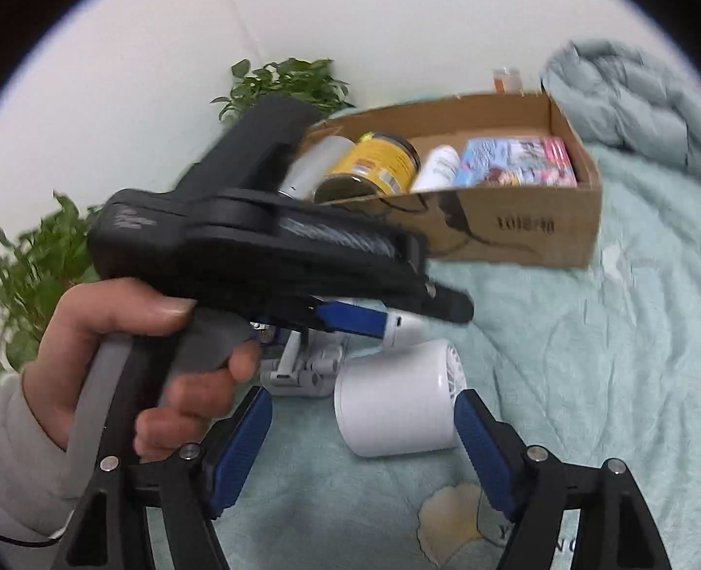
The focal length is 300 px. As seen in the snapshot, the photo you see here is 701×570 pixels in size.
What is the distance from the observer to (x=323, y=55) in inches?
34.14

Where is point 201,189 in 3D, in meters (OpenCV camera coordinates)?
(-0.058, -0.038, 0.103)

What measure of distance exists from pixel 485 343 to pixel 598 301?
0.324 ft

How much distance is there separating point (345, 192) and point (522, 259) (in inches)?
6.49

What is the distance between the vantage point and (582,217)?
0.159 meters

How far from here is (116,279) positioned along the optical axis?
0.083m

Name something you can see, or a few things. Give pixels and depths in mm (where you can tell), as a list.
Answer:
- white plastic stand (305, 362): 205 mm
- bundled quilt (643, 103)
- cardboard box (506, 220): 195 mm

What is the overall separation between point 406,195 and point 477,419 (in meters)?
0.176

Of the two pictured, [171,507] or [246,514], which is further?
[246,514]

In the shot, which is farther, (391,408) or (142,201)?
(391,408)

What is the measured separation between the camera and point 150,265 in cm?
8.5

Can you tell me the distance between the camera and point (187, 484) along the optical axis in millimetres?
59

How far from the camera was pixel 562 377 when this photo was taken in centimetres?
14.1

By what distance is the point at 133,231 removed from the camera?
0.080 m

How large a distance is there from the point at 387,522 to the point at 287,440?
87 mm

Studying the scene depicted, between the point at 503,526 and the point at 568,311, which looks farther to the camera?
the point at 568,311

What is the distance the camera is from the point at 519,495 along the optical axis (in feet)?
0.167

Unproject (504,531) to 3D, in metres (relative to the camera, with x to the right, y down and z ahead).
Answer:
(0.074, 0.118, 0.093)
